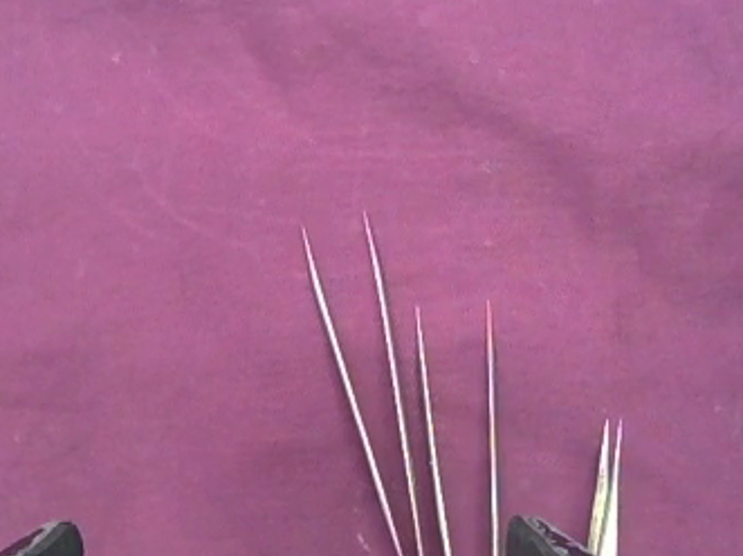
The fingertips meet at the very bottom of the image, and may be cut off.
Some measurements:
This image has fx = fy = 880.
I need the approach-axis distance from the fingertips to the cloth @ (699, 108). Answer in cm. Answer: 11.5
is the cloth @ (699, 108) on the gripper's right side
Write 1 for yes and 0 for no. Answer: 1
